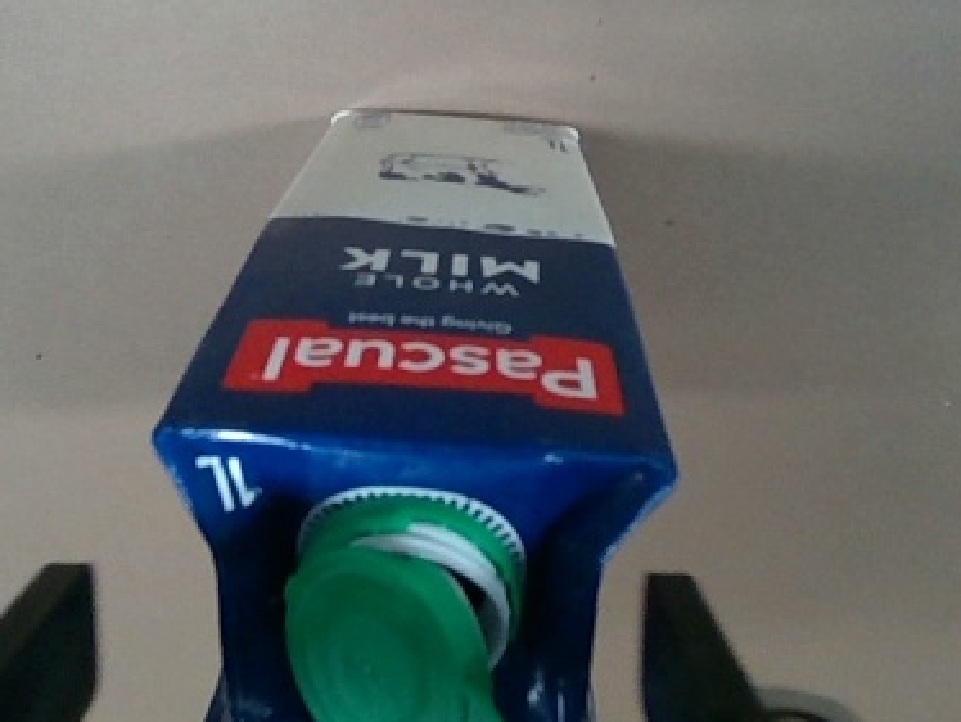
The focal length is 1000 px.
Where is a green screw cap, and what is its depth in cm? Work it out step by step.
Pixel: (391, 643)
Opposite edges: (289, 642), (488, 661)
Size in the image = √((488 - 289)² + (661 - 642)²) = 200 px
Real size ≈ 2.5 cm
Distance from the camera = focal length × real size / size in the image = 1000 × 2.5 / 200 = 12.5 cm
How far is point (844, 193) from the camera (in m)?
0.310
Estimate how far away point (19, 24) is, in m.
0.299
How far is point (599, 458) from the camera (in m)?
0.129
